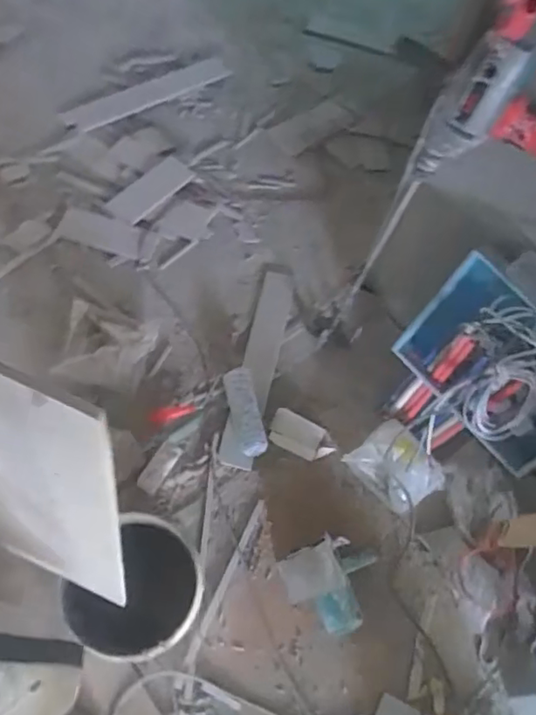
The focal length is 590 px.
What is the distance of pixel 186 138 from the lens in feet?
5.99

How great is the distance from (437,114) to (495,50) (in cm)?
13.4

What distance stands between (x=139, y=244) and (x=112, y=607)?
1.00 metres

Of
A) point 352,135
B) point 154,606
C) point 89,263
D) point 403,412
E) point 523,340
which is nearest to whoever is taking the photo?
point 154,606

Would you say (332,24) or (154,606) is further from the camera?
(332,24)

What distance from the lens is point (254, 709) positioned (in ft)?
3.78

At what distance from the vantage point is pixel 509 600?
127.2 cm

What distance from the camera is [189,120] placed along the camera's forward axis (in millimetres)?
1835

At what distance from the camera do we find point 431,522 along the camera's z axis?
1.42 meters

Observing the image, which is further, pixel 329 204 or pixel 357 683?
pixel 329 204

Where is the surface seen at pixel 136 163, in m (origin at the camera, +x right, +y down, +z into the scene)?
(-0.408, -0.593, 1.816)

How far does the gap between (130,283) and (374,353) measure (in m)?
0.68

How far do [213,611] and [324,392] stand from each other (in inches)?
22.84

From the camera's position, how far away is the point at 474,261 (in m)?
1.22

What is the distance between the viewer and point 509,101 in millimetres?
1021

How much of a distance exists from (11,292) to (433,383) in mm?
1093

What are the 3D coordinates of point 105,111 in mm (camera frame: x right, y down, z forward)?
(-493, -734, 1779)

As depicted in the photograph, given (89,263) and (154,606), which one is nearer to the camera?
(154,606)

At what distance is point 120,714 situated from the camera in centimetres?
109.8

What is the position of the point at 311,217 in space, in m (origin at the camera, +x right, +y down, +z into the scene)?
(0.120, -0.401, 1.731)

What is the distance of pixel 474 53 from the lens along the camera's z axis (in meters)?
1.00

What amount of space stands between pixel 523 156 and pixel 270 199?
83.9 cm

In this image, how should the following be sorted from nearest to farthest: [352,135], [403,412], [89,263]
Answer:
1. [403,412]
2. [89,263]
3. [352,135]
